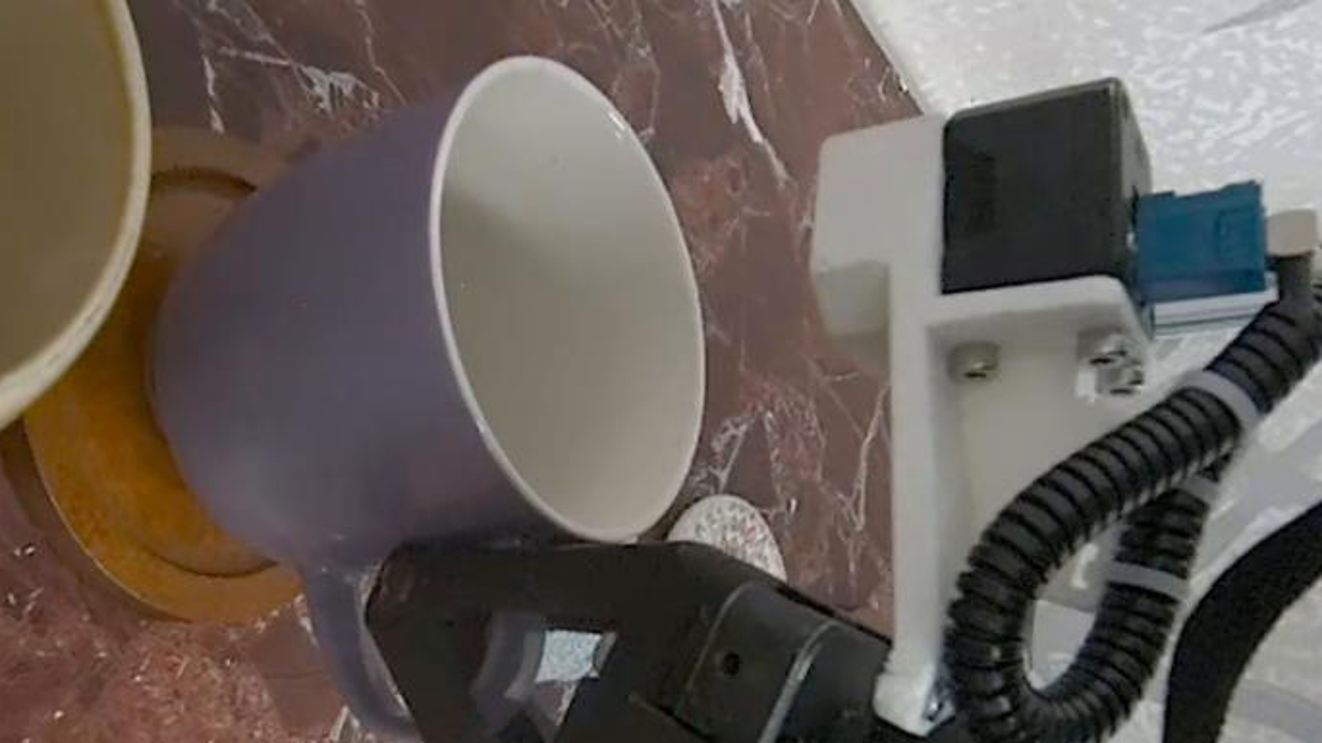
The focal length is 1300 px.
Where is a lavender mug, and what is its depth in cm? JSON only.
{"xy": [358, 346], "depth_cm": 22.9}
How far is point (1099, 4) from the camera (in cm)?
67.1
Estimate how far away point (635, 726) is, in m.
0.169
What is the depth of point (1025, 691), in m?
0.171
